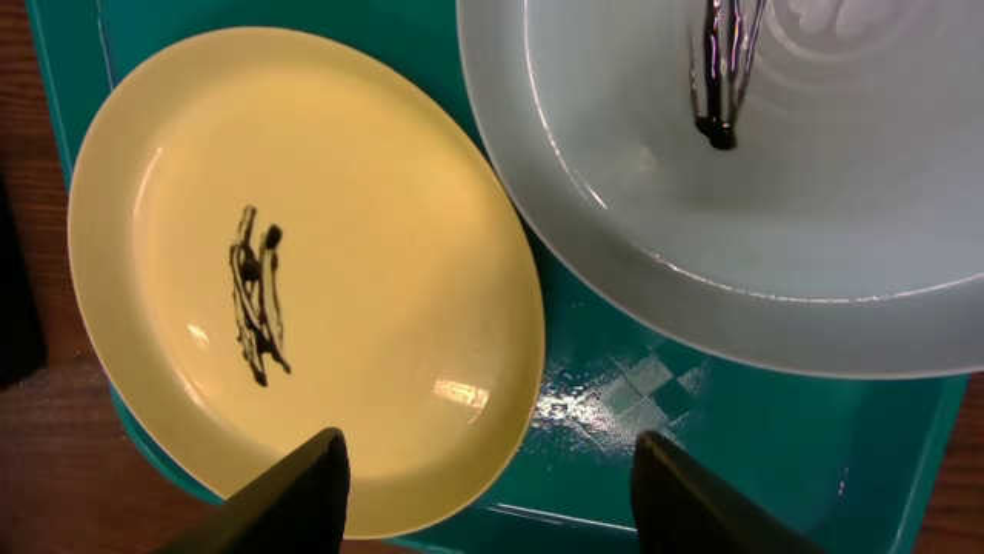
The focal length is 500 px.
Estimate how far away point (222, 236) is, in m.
0.19
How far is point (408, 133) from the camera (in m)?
0.16
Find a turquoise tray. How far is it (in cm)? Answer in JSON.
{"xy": [827, 447], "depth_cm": 16.1}
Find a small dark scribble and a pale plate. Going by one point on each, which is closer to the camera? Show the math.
Small dark scribble: at (254, 268), depth ≈ 19.5 cm
Pale plate: at (262, 117), depth ≈ 17.4 cm
Compare the depths: 17.4 < 19.5
Answer: pale plate
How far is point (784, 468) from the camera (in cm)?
16.7
